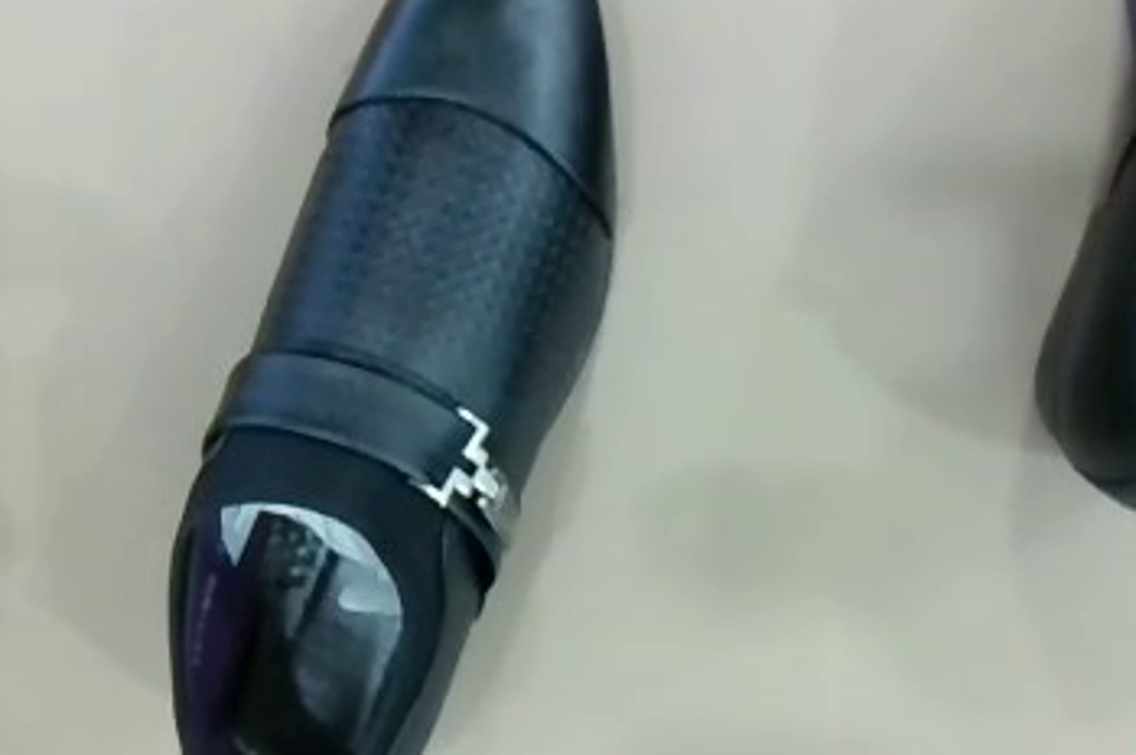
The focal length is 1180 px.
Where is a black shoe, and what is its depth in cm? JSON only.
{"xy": [424, 340], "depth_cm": 29.0}
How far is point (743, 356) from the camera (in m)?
0.355
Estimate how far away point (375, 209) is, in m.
0.296
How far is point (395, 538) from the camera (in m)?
0.279
